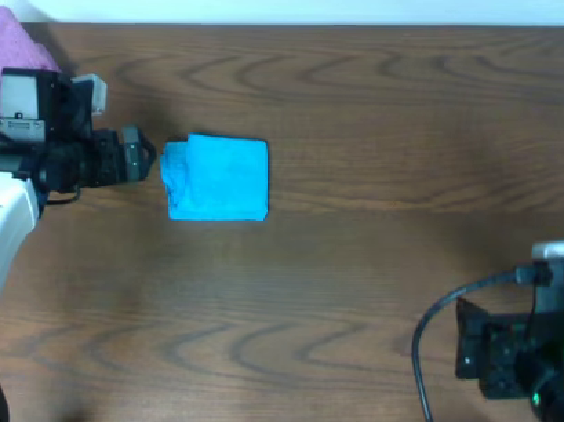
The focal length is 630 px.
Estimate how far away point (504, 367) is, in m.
0.505
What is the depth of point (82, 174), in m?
0.716
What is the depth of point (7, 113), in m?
0.624
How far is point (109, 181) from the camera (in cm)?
73.8
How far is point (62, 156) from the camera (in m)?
0.680
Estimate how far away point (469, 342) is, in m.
0.520
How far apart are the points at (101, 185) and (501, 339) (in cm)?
46.3
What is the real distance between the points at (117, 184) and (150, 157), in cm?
7.7
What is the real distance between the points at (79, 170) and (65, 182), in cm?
2.1
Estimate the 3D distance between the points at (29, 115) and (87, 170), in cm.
11.3
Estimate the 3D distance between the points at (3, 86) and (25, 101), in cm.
2.5
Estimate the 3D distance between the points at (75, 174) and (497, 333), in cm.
46.0
